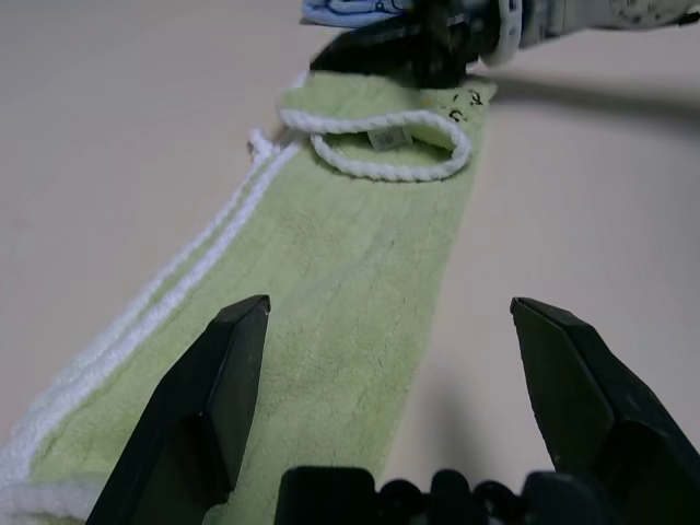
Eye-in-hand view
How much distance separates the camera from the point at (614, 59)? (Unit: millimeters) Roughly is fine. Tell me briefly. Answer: Estimated at 380 mm.
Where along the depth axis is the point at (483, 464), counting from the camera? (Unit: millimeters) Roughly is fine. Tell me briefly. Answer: Approximately 144 mm.
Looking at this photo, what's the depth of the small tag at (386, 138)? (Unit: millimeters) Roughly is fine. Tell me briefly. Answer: 262 mm or so.
